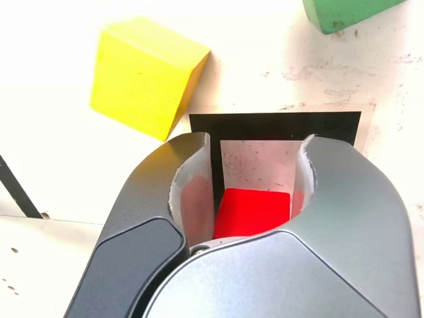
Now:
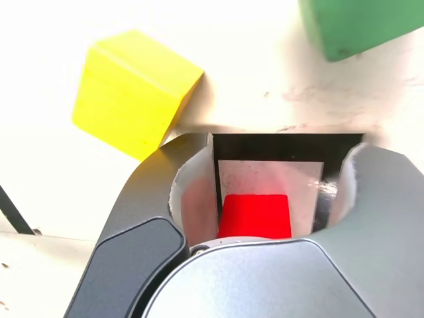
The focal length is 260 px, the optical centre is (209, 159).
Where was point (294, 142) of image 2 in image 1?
[293, 121]
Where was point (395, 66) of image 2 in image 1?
[390, 43]
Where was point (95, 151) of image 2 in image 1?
[101, 133]
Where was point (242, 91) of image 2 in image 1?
[242, 71]
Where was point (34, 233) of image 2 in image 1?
[42, 217]
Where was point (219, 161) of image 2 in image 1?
[221, 141]
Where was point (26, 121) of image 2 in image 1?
[35, 105]
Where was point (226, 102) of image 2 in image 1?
[228, 82]
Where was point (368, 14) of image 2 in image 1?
out of view
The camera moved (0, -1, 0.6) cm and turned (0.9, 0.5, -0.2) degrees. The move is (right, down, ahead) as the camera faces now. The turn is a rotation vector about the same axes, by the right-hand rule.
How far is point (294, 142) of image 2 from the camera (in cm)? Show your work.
In image 1: (293, 121)
Lens distortion: small
Without the rotation = (293, 121) rotated by (-0.9, -0.5, 0.2) degrees = (290, 126)
Disparity in y = 126 - 142 = -16 px
Pixels from centre = 126 - 159 = -33 px
Depth = (focal length × move down - pixels from centre × move ahead) / disparity = (260 × (-1) - (-33) × 0.6) / (-16) = (-260 - (-19.8)) / (-16) = -240.2 / (-16) = 15.0 cm
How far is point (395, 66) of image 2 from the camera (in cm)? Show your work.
In image 1: (390, 43)
Lens distortion: small
Without the rotation = (390, 43) rotated by (-0.9, -0.5, 0.2) degrees = (386, 49)
Disparity in y = 49 - 66 = -17 px
Pixels from centre = 49 - 159 = -110 px
Depth = (focal length × move down - pixels from centre × move ahead) / disparity = (260 × (-1) - (-110) × 0.6) / (-17) = (-260 - (-66)) / (-17) = -194 / (-17) = 11.4 cm
